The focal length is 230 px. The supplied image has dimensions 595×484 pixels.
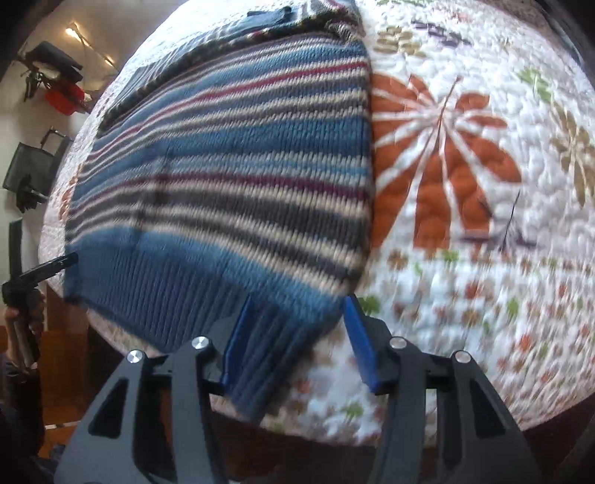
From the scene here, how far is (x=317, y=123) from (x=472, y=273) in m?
0.148

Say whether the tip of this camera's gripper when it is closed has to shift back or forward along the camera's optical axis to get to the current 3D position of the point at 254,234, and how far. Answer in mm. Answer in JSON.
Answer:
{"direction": "forward", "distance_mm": 27}

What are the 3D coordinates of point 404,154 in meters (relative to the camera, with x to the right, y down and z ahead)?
(0.072, -0.061, 0.133)

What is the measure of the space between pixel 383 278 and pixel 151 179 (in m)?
0.245

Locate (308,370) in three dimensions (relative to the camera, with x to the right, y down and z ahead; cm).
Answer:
(0.7, 7.7, 12.5)

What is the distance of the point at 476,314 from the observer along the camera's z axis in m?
0.101

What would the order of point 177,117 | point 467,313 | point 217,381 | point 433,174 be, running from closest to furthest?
1. point 217,381
2. point 467,313
3. point 433,174
4. point 177,117

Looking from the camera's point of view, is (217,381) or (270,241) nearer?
(217,381)

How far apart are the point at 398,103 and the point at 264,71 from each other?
0.147 meters

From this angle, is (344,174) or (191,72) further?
(191,72)

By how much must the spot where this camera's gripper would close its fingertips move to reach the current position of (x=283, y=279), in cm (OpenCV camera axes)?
(-1.0, -1.5, 1.3)

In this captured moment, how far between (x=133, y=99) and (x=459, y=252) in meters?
0.512

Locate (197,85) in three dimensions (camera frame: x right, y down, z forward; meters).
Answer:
(-0.133, -0.212, 0.226)

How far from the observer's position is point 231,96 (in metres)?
0.194

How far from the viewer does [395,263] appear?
4.99 inches

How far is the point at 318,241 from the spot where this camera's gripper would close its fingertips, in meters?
0.043

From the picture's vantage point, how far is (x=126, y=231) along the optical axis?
0.674 feet

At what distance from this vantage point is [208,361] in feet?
0.225

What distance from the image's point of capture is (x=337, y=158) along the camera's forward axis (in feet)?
0.465

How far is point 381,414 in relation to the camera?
0.105 metres

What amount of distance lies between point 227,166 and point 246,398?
18.0cm

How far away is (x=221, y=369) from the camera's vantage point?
0.066 metres

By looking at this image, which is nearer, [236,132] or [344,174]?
[344,174]

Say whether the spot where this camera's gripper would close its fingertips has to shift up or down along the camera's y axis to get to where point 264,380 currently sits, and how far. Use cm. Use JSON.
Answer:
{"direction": "down", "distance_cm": 5.1}

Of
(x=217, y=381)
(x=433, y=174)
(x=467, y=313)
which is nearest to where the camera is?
(x=217, y=381)

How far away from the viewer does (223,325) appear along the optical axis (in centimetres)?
8.9

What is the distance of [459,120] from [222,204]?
198 millimetres
